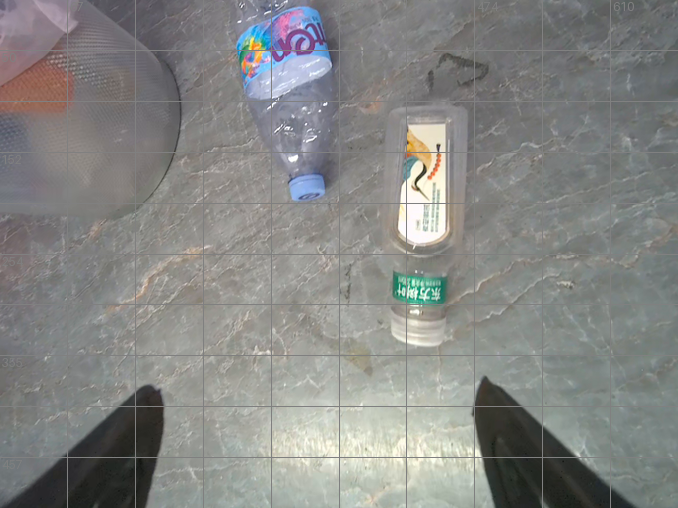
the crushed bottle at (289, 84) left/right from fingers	26 mm left
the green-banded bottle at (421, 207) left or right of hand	right
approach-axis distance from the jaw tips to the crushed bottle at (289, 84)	264 mm
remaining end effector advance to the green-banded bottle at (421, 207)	157 mm
